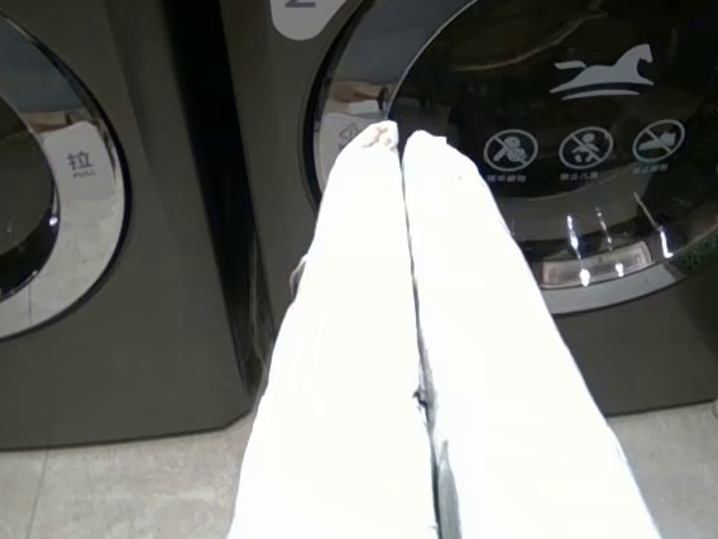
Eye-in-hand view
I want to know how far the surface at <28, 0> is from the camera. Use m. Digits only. 0.659
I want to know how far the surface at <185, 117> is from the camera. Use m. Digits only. 0.808
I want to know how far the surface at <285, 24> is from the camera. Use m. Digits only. 0.693
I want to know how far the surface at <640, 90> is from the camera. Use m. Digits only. 0.790
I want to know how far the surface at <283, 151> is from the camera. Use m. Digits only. 0.814
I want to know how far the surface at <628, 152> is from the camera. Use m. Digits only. 0.846
